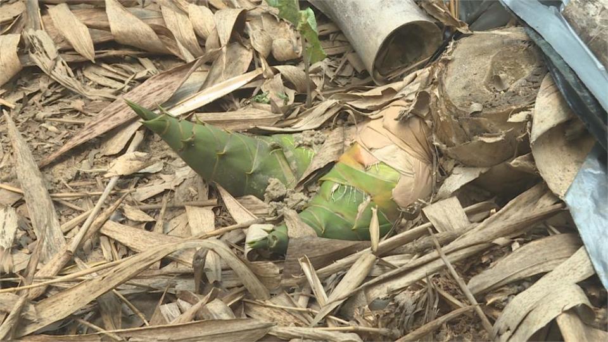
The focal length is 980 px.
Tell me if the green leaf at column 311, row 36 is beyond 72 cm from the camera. Yes
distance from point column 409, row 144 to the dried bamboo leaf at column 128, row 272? 36.6 cm
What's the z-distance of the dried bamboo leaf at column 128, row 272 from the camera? 105.4 cm
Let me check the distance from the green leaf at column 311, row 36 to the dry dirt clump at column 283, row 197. 21.7 cm
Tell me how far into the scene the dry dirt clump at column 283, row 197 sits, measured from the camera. 117.6 cm
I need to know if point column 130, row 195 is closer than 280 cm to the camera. Yes
